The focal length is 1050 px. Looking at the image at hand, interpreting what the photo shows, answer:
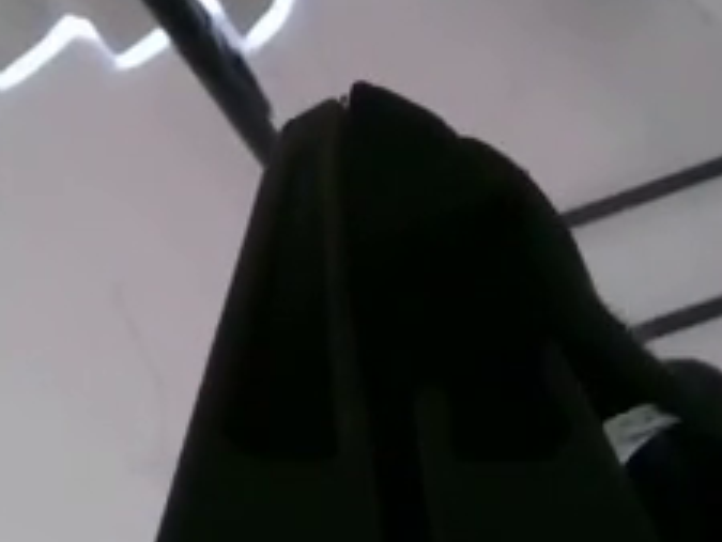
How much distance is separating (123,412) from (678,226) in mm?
633

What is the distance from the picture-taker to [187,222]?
4.146ft

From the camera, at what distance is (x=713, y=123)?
1.145m

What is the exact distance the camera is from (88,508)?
3.763 feet

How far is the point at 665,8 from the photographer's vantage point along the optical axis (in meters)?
1.214

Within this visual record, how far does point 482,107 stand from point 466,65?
0.062m

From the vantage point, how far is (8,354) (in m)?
1.253

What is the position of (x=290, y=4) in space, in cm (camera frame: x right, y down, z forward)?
(-9.4, -35.3, 135.7)

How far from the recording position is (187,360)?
1193 millimetres

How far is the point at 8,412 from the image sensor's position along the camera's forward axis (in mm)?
1223

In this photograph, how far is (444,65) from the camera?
49.56 inches

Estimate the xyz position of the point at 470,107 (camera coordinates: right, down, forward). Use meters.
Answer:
(0.126, -0.193, 1.229)

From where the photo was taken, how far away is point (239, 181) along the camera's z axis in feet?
4.169

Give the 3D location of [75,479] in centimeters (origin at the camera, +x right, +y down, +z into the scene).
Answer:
(-31.8, 23.1, 116.6)
